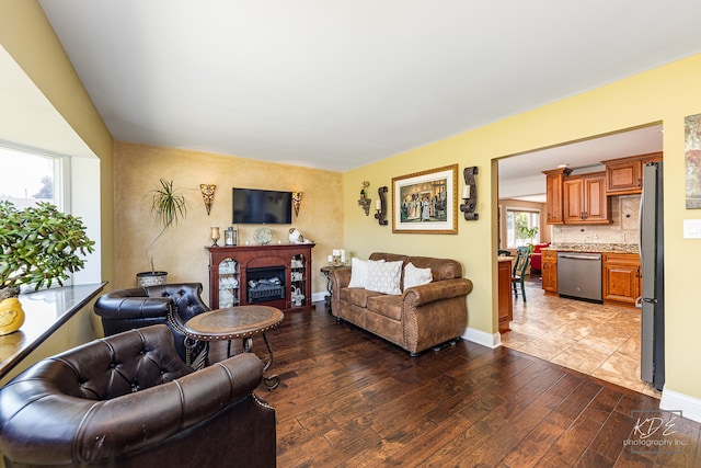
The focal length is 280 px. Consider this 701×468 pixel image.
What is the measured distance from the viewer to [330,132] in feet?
10.9

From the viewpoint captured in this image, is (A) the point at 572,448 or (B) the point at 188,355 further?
(B) the point at 188,355

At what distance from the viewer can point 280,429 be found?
184cm

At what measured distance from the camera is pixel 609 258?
4.75 meters

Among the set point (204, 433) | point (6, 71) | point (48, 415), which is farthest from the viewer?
point (6, 71)

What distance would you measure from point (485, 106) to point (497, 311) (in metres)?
2.19

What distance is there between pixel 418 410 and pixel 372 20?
2.55 meters

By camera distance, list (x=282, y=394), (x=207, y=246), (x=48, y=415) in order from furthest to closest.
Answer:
(x=207, y=246) > (x=282, y=394) > (x=48, y=415)

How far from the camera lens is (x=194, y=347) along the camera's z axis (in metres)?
2.40

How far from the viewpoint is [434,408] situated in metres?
2.04

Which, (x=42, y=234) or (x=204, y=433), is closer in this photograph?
(x=204, y=433)

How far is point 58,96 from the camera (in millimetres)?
1713

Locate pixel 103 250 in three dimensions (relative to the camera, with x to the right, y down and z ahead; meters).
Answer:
(-2.46, 0.16, 2.78)

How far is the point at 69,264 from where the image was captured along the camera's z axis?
1460 millimetres

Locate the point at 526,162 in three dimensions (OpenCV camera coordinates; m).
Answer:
(3.01, -1.22, 4.78)

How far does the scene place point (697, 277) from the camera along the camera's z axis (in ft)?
6.21

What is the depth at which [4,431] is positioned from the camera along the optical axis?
0.68m

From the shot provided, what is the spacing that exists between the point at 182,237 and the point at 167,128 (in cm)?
150

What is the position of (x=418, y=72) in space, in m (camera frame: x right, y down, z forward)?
(0.52, -1.22, 2.11)

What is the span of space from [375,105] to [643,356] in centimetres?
313

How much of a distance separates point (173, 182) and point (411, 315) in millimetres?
3594

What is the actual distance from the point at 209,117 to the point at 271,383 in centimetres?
264

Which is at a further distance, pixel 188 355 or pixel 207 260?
pixel 207 260
